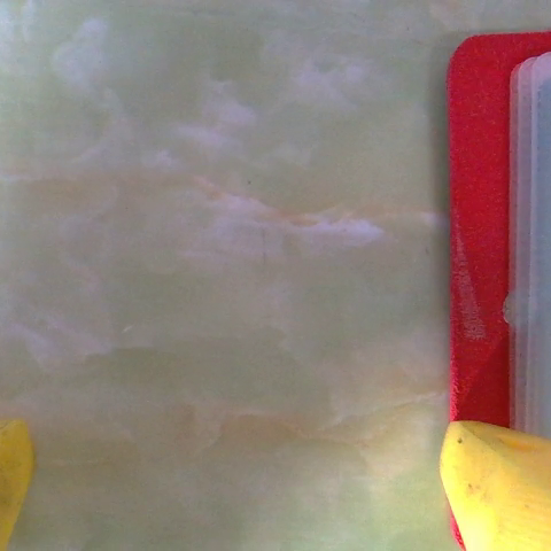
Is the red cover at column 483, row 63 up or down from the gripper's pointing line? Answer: up
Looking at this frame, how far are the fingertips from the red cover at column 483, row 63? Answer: 3.4 in
